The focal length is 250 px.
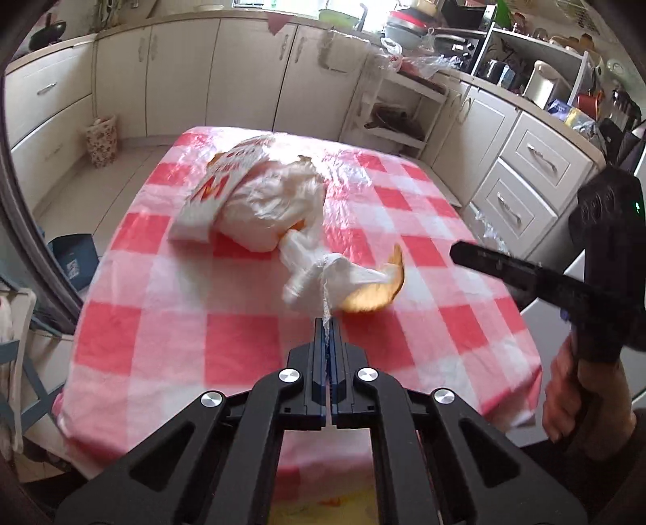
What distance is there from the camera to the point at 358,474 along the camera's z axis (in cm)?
12.3

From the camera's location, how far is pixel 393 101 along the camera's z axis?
108.3 centimetres

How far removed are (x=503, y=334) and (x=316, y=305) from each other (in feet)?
0.797

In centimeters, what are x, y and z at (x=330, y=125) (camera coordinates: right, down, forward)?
(5.0, -74.7, 120.7)

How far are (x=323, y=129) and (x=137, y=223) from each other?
1.244 m

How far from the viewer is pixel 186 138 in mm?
345

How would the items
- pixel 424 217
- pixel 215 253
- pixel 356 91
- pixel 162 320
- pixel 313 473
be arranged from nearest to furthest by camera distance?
pixel 313 473, pixel 162 320, pixel 215 253, pixel 424 217, pixel 356 91

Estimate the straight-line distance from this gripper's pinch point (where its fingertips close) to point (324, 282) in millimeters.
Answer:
33

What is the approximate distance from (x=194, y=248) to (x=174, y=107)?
1.281 meters

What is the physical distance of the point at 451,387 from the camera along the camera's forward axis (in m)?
0.179

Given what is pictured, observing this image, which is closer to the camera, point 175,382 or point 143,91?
point 175,382

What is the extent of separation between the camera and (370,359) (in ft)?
0.608

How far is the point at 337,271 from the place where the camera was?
158 millimetres

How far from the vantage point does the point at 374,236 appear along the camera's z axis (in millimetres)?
297

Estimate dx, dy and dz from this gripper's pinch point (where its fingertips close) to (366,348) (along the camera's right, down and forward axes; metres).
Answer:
(0.037, 0.035, 0.062)

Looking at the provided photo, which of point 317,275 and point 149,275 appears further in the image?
point 149,275

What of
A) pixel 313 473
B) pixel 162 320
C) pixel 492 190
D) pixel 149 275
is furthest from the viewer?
pixel 492 190

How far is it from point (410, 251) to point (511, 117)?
2.754 feet

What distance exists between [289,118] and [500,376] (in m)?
1.352

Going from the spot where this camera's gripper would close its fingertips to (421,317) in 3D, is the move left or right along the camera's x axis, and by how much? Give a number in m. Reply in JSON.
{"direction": "right", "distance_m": 0.100}

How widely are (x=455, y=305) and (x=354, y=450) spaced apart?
19.5 centimetres

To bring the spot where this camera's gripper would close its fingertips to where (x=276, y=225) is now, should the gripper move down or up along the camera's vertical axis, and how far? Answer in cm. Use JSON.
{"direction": "up", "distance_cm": 6.6}

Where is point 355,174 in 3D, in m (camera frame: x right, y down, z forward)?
(0.058, -0.149, 0.399)

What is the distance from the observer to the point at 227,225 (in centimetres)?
20.4

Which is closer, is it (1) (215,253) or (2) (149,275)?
(2) (149,275)

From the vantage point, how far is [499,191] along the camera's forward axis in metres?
0.704

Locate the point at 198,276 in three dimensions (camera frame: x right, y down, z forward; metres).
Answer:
(-0.104, 0.012, 0.193)
